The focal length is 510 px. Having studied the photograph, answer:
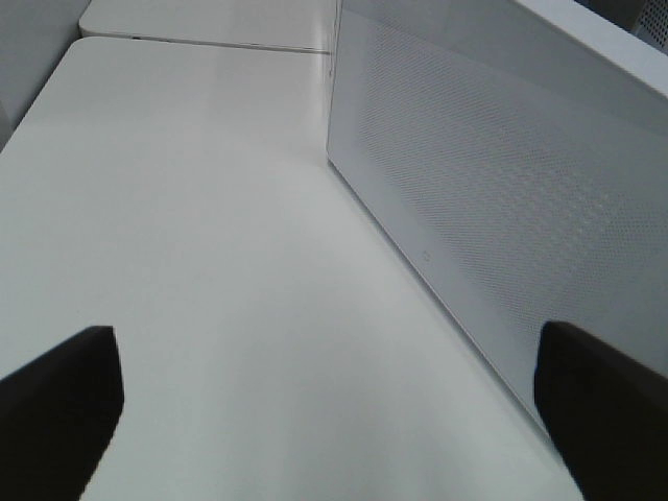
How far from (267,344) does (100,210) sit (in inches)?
8.34

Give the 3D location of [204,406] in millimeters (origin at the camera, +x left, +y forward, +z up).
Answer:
(90, 365, -126)

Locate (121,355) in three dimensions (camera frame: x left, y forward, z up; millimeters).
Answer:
(157, 386, -95)

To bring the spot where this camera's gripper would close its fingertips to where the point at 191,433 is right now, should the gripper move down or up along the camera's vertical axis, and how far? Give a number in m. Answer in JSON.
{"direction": "down", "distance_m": 0.108}

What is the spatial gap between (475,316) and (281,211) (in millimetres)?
204

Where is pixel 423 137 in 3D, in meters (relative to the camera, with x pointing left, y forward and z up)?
(-0.068, 0.386, 0.068)

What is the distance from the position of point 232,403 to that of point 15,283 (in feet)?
0.69

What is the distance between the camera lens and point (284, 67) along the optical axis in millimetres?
663

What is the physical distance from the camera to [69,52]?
25.60 inches

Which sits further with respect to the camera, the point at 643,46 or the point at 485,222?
the point at 485,222

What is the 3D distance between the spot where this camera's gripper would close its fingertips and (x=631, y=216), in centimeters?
20.3

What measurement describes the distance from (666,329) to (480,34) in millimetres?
188

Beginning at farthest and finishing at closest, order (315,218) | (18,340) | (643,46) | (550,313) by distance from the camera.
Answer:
(315,218) > (18,340) > (550,313) > (643,46)

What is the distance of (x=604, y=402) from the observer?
96 millimetres

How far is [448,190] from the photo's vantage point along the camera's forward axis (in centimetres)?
38.0

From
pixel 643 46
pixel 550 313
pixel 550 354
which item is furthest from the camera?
pixel 550 313

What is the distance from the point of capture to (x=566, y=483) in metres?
0.35

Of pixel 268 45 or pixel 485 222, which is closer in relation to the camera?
pixel 485 222

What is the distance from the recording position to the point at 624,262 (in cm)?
26.7

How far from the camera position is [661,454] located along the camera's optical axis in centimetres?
8.1

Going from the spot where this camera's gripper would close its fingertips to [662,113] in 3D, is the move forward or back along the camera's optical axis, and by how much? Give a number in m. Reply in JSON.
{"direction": "forward", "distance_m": 0.105}

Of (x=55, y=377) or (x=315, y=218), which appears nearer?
(x=55, y=377)

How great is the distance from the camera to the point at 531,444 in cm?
36.3

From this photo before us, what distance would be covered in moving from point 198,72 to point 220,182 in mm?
200

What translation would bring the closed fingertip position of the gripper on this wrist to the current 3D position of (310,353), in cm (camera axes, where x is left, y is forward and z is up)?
(1.7, 27.7, -6.5)

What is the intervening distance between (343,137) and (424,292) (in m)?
0.17

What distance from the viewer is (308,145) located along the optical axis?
56.3cm
